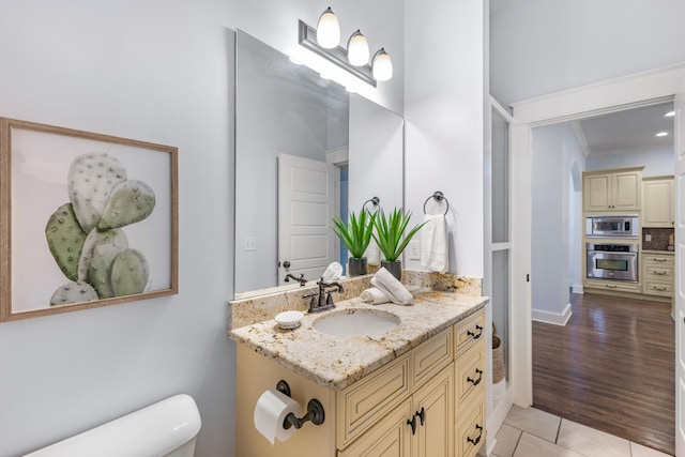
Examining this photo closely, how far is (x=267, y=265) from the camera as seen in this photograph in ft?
4.34

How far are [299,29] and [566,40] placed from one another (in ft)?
6.26

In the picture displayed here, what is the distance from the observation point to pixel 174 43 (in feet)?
3.37

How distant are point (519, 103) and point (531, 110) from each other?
4.1 inches

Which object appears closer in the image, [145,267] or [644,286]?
[145,267]

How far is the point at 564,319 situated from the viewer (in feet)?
13.6

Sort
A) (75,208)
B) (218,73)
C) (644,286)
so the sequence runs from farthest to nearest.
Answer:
(644,286) → (218,73) → (75,208)

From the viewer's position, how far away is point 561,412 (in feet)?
7.20

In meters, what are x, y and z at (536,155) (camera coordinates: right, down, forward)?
(2.68, -1.01, 4.25)

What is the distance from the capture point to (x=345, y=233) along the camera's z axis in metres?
1.72

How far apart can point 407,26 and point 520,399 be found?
2.79 m

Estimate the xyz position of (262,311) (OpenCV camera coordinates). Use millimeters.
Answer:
(-325, 340, 1255)

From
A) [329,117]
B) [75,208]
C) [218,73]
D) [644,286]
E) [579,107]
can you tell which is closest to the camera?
[75,208]

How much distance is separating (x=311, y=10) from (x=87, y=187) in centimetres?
126

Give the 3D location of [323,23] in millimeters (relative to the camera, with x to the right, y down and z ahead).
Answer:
(-85, -933, 1397)

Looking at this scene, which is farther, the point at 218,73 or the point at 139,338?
the point at 218,73

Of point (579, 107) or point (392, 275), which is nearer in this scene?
point (392, 275)

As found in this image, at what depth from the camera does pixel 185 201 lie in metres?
1.06

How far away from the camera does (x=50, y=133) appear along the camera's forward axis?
80 centimetres

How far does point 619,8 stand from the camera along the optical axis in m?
1.91

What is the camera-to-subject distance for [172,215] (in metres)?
1.02

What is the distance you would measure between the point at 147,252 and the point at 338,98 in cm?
120

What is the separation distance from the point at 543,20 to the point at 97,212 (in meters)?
2.90
